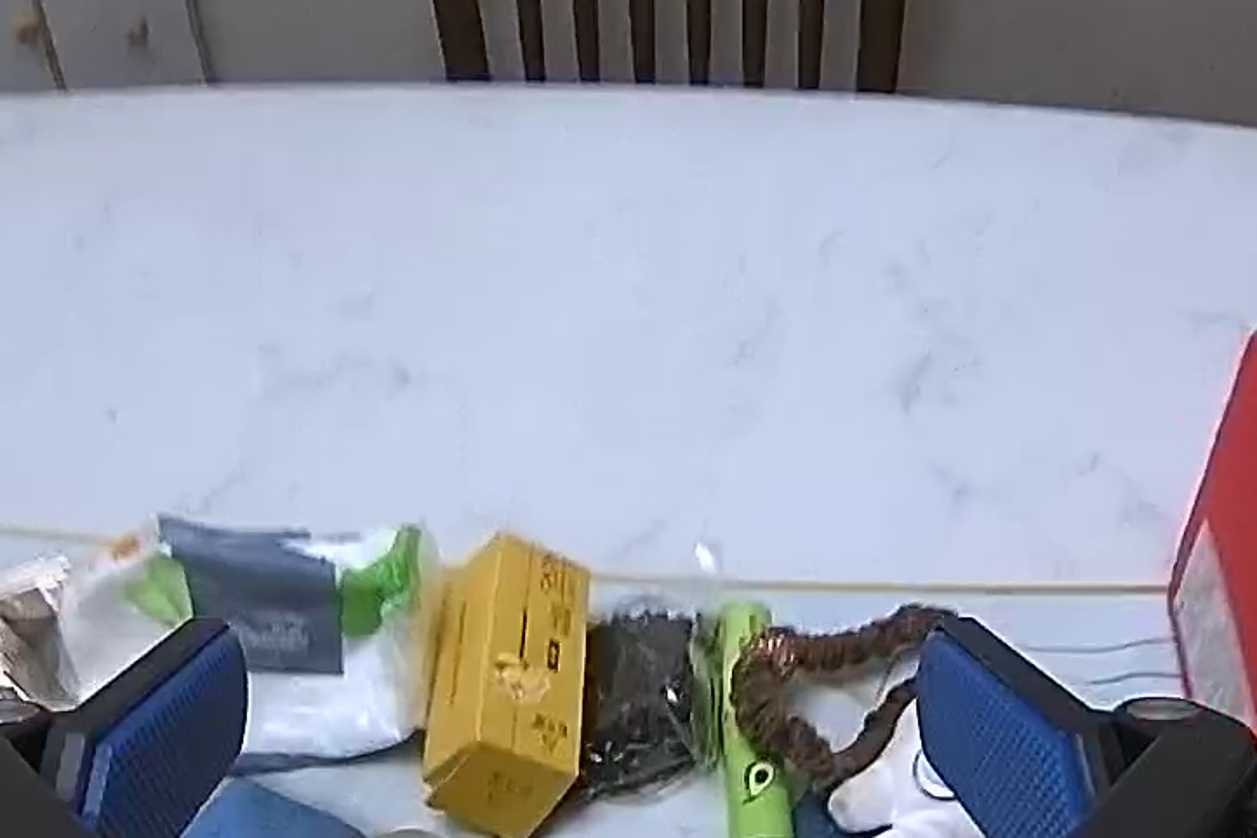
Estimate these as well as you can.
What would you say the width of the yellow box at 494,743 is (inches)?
1.6
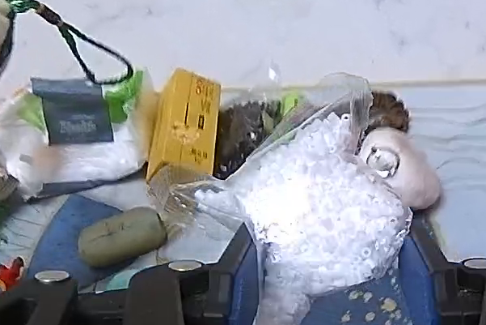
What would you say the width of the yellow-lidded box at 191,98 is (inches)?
1.4
